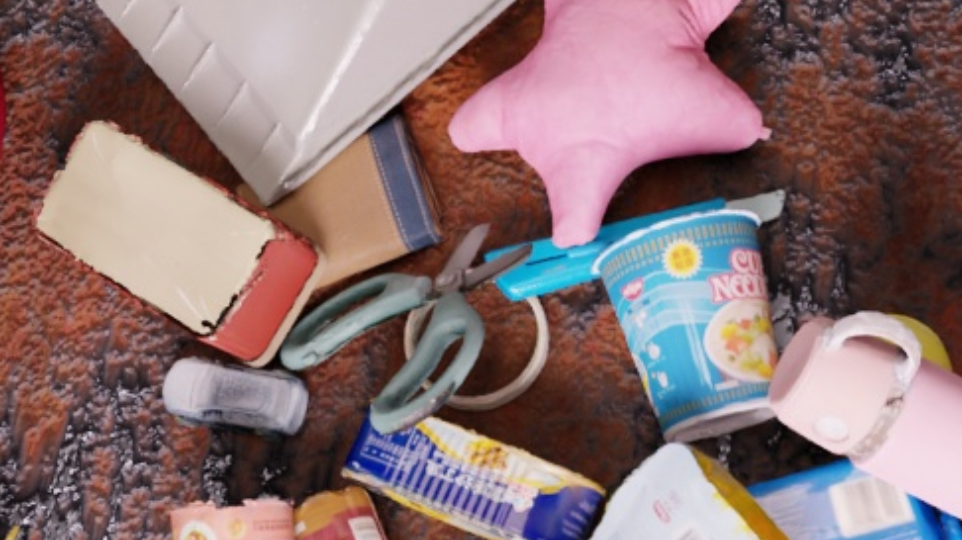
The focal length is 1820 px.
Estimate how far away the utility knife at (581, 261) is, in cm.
105.9
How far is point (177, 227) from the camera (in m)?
1.042
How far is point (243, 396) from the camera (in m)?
1.073
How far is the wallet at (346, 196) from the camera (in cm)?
110.6
